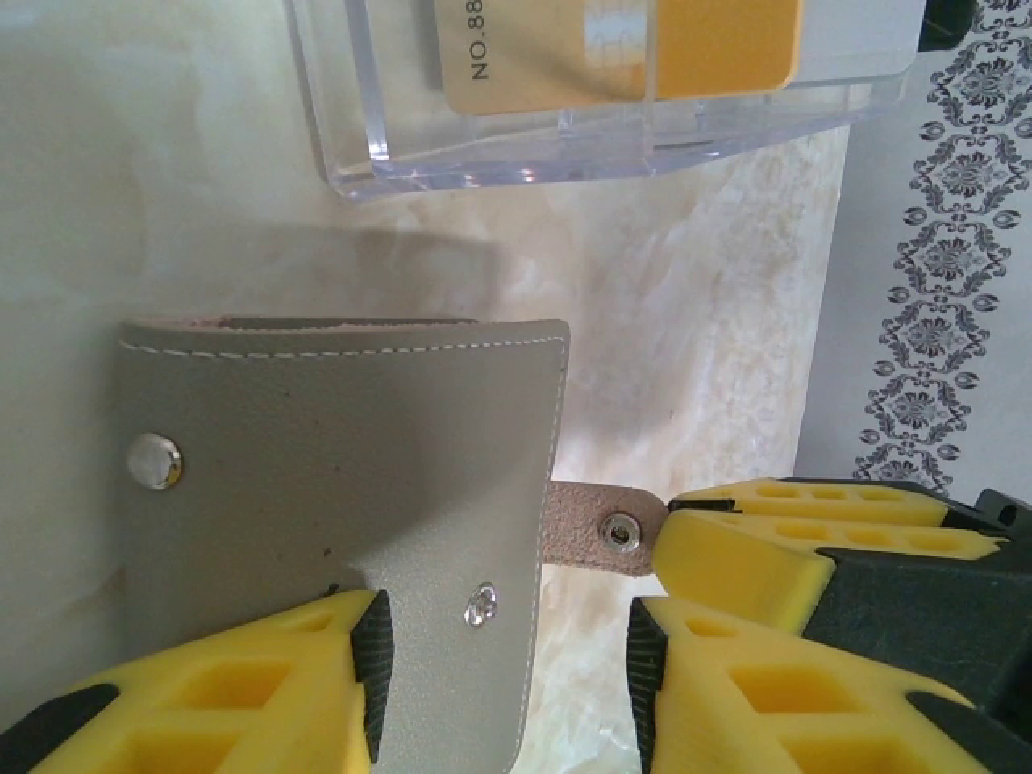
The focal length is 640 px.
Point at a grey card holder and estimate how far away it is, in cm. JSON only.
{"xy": [360, 455], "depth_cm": 8.9}
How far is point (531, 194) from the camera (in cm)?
14.3
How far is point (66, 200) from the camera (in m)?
0.071
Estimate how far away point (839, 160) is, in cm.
41.4
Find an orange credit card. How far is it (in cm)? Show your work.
Location: (513, 55)
Edge pixels: (442, 57), (797, 57)
Apparent size = 797 - 442 = 355 px
Actual size ≈ 5.4 cm
Distance = focal length · actual size / apparent size = 640 · 5.4 / 355 = 9.7 cm
